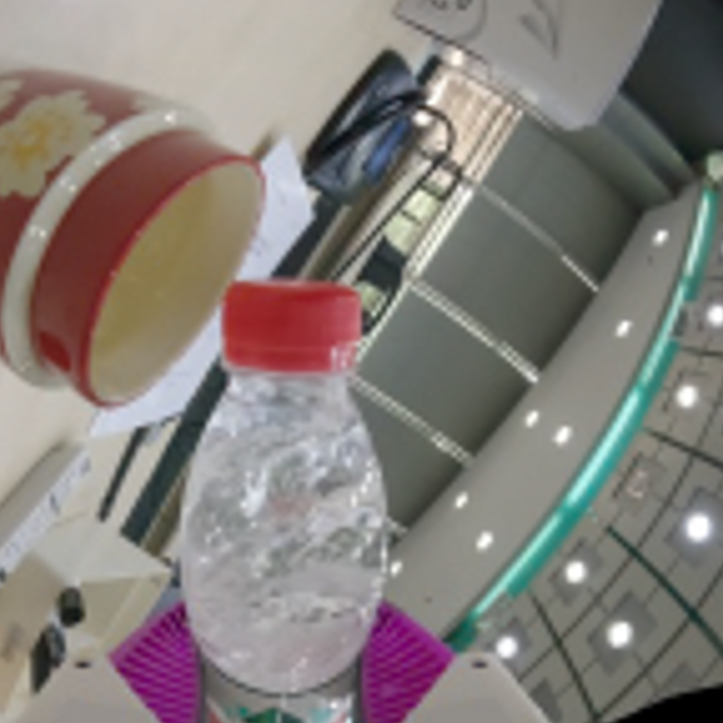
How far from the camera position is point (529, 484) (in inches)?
147.82

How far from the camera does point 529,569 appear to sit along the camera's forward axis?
295.0cm

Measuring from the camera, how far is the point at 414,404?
208.12 inches

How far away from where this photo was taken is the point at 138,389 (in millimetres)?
117

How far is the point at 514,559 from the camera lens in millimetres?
3183

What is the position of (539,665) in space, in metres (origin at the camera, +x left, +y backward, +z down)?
(-1.216, -2.055, 1.778)

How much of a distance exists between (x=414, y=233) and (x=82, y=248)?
4.96 m

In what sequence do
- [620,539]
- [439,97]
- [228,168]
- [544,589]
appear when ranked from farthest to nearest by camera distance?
[439,97] → [544,589] → [620,539] → [228,168]

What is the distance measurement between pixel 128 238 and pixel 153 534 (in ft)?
6.15

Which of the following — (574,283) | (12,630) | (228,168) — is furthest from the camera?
(574,283)

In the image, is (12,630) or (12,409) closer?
(12,409)

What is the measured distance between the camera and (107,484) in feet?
1.38

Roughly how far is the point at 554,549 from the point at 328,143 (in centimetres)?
327.3

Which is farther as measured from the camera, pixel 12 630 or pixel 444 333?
pixel 444 333

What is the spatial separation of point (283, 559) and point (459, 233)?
16.648 feet

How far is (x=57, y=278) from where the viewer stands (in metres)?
0.07

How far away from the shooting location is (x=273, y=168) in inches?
13.02

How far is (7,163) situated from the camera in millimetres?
63

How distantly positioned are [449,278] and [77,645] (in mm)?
4947

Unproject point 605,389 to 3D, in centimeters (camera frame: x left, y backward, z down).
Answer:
(-222.1, -350.6, 16.0)

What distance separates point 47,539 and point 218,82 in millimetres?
383

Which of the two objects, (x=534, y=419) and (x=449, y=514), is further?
(x=449, y=514)

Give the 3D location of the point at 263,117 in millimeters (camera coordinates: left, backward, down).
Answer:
(62, -281, -182)
